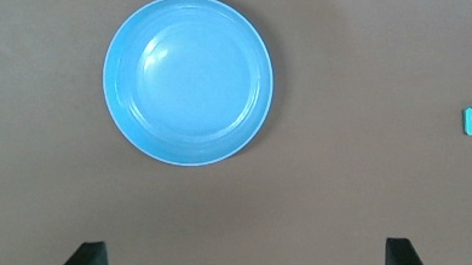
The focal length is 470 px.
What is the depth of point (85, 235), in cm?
59.1
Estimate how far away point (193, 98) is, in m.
0.560
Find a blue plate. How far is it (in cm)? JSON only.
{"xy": [186, 71], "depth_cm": 55.8}
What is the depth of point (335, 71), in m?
0.552
